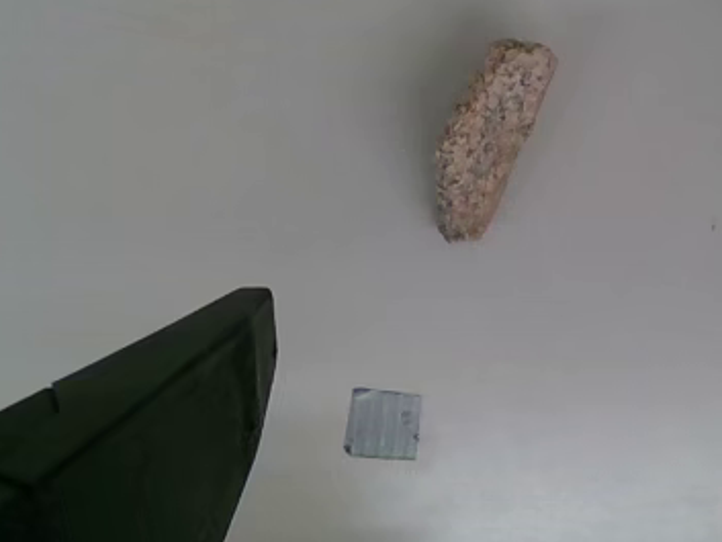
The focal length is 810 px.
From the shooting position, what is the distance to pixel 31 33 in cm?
26.5

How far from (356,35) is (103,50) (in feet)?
0.268

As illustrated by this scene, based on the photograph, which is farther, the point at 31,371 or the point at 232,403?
the point at 31,371

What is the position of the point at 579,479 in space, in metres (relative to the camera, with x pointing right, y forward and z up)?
(0.079, 0.291, -0.075)

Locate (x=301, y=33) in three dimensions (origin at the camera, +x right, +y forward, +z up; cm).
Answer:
(-2.0, 26.6, 7.9)

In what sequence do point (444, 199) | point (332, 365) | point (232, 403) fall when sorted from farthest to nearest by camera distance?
point (332, 365)
point (444, 199)
point (232, 403)

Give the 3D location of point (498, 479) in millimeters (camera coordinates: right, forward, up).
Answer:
(49, 290, -74)

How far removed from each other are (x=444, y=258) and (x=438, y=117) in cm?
4.8

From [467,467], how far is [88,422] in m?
0.232

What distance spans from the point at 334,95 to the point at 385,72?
1.9 centimetres

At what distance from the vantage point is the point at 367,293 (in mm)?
279

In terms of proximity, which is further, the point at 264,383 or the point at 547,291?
the point at 547,291

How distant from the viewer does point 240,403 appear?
97 millimetres

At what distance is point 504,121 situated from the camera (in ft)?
0.783

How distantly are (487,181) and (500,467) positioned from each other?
107 mm

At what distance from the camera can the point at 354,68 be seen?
268 mm

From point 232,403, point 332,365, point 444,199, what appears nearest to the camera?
point 232,403

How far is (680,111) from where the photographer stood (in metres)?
0.270

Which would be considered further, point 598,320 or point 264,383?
point 598,320

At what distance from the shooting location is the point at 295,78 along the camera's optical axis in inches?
10.56

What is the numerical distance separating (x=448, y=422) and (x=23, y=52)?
7.34 inches

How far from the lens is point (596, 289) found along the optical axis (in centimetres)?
28.0

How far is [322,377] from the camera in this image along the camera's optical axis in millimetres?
284
